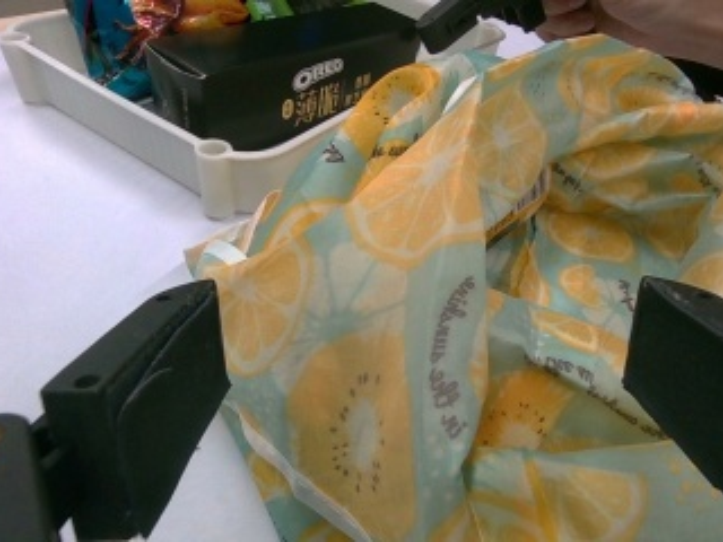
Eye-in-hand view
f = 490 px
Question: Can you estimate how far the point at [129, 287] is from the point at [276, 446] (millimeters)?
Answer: 123 millimeters.

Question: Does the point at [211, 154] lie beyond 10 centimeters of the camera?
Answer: Yes.

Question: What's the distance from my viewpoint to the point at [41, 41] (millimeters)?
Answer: 306 millimeters.

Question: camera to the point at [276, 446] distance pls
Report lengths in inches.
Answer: 4.8 inches.

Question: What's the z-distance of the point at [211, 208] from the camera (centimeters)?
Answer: 24.3 centimeters.

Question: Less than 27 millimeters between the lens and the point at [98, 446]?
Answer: No.

